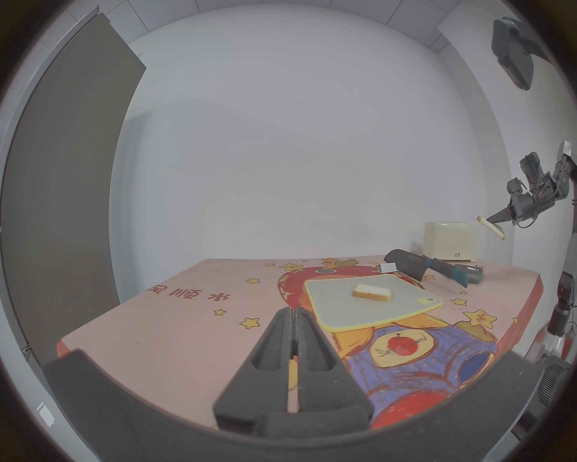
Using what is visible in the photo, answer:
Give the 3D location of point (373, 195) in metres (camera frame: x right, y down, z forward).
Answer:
(0.382, -0.167, 0.665)

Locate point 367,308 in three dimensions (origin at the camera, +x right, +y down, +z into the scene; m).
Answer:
(0.136, 0.136, 0.247)

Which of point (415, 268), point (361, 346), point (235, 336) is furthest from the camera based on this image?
point (415, 268)

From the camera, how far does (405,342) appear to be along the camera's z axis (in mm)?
152

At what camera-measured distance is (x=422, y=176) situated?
680mm

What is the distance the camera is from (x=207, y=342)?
0.166 metres

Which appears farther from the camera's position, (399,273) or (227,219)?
(227,219)

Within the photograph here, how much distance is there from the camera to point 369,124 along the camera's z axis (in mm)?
640

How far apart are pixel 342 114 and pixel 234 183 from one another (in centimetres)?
60.6

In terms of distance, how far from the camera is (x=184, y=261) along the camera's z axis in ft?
2.031

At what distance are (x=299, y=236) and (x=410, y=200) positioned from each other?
23.97 inches

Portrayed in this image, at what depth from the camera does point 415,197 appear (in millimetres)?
682

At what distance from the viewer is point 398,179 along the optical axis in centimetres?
67.1

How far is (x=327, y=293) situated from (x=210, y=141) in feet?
2.448

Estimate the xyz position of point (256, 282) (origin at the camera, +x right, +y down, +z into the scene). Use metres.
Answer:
(-0.088, 0.130, 0.391)

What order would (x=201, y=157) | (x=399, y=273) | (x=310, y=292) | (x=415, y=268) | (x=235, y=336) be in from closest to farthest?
1. (x=235, y=336)
2. (x=310, y=292)
3. (x=415, y=268)
4. (x=399, y=273)
5. (x=201, y=157)

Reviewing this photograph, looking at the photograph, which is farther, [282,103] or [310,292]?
[282,103]

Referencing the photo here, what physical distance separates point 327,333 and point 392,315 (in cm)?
11.7

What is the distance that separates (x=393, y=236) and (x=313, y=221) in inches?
16.03

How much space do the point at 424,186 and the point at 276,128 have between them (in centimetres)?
82.7

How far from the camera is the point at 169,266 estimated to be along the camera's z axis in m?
0.614

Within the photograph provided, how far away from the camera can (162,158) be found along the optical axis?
584 mm

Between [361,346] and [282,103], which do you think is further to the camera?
[282,103]
